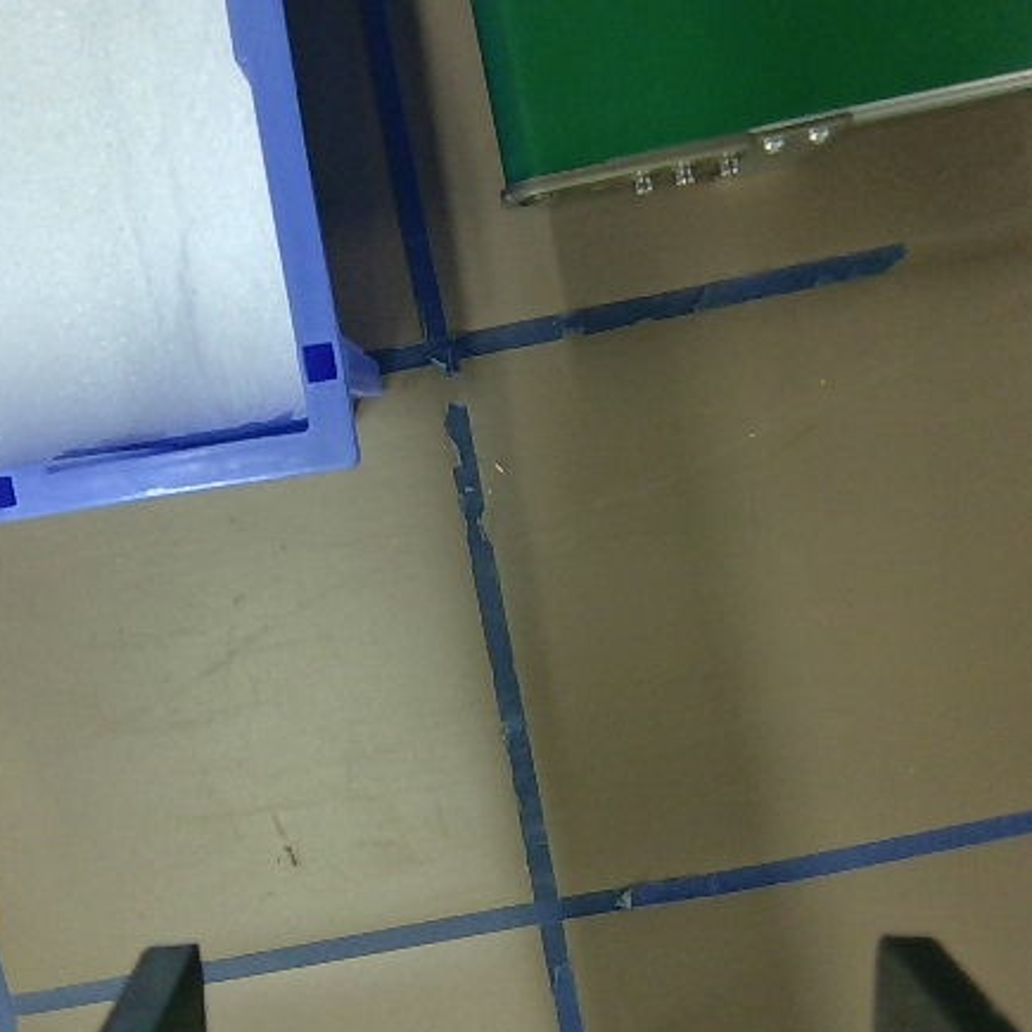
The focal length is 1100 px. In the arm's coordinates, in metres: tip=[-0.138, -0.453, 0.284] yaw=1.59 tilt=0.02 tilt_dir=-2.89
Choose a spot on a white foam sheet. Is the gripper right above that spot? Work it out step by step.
White foam sheet: pixel (46, 164)
Going straight down, the gripper lands at: (485, 649)
Offset right in the picture ≈ -0.155 m
Offset up in the picture ≈ 0.187 m
Picture right, in the arm's axes = (cos(yaw), sin(yaw)) = (cos(1.59), sin(1.59)) = (-0.019, 1.000)
Picture up, in the arm's axes = (-sin(yaw), cos(yaw)) = (-1.000, -0.019)
Move = offset right × picture right + offset up × picture up = -0.155 × (-0.019, 1.000) + 0.187 × (-1.000, -0.019) = (-0.184, -0.159) m
New position = tip + move = (-0.138, -0.453) + (-0.184, -0.159) = (-0.322, -0.612) m
Distance to move = √((-0.184)² + (-0.159)²) = 0.243 m
Lined up (within 0.02 m)? 0.243 ≥ 0.02, so no
